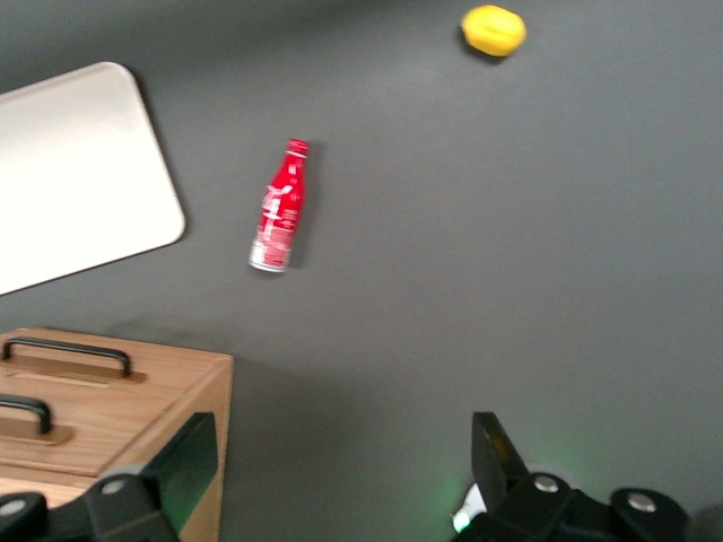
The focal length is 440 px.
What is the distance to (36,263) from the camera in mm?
669

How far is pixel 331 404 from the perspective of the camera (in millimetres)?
691

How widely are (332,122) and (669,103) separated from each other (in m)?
0.48

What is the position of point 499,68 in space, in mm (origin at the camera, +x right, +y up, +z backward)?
(187, 287, -609)

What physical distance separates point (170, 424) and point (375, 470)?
364 millimetres

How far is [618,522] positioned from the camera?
8.8cm

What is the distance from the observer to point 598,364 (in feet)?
2.20

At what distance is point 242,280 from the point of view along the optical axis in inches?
26.17

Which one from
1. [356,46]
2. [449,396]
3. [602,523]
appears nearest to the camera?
[602,523]

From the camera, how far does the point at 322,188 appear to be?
64.3 centimetres

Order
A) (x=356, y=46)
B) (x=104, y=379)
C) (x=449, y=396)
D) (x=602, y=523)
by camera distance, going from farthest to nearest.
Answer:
(x=449, y=396) → (x=356, y=46) → (x=104, y=379) → (x=602, y=523)

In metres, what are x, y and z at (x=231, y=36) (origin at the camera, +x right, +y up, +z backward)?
(-0.193, 0.335, -0.615)

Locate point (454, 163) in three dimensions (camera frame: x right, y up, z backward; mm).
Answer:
(128, 157, -630)

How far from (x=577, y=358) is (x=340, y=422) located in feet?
1.26

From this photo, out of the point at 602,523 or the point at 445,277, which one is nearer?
the point at 602,523

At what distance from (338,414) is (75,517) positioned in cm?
62.3

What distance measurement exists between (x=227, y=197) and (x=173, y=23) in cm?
25.5

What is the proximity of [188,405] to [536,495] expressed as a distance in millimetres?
503

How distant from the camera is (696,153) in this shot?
0.62m

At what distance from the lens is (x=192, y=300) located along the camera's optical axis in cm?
67.1

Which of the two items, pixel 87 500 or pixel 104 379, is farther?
pixel 104 379

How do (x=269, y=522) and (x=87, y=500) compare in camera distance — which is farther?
(x=269, y=522)

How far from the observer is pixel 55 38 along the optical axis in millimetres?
618
